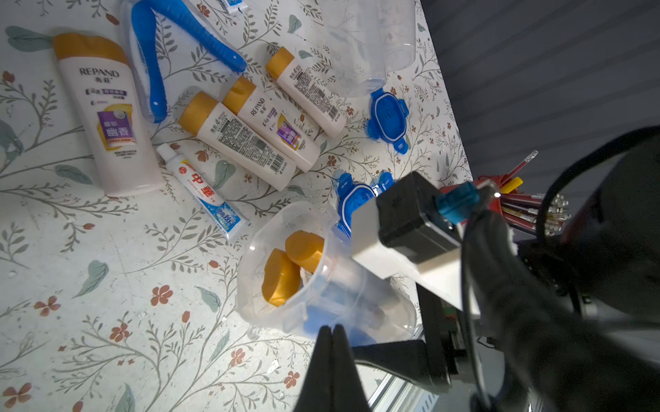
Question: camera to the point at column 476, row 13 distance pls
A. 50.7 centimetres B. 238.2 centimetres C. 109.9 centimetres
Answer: A. 50.7 centimetres

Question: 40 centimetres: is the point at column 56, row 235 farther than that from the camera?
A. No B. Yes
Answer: A. No

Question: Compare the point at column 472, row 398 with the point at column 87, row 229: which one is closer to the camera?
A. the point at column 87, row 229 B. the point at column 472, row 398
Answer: B. the point at column 472, row 398

